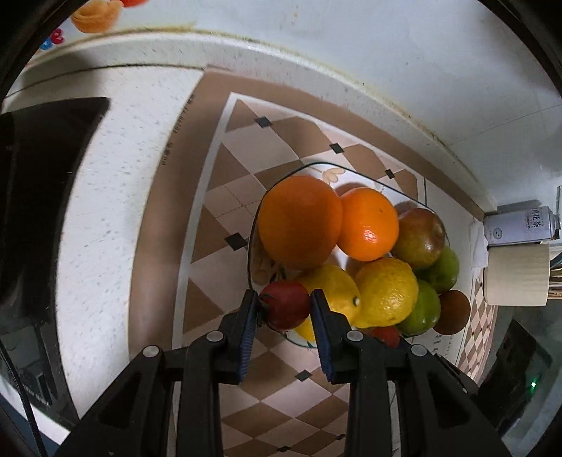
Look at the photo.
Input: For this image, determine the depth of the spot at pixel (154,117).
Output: Somewhere near 6.0 in.
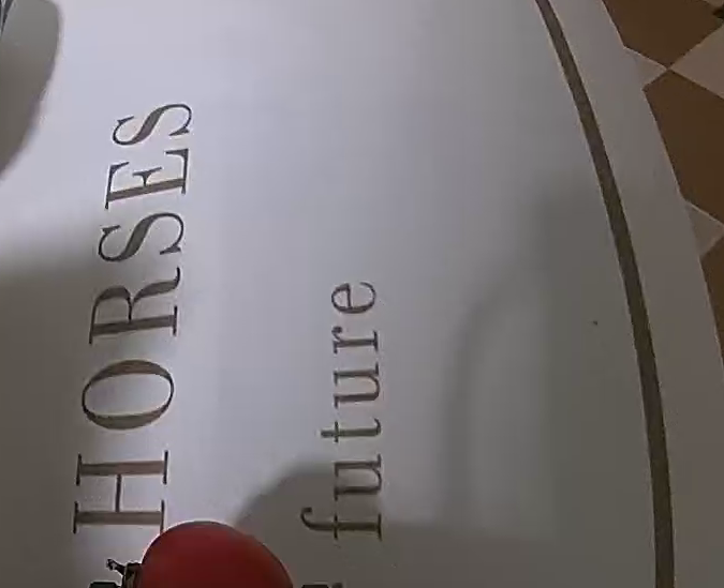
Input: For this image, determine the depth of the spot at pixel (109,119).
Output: Somewhere near 8.4 in.
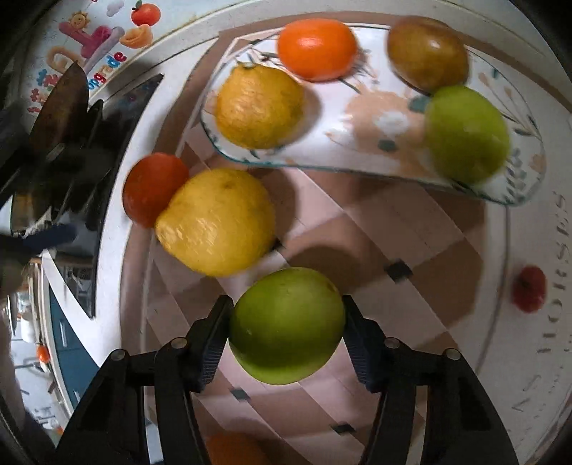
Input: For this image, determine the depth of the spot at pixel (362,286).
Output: Somewhere near 4.8 in.
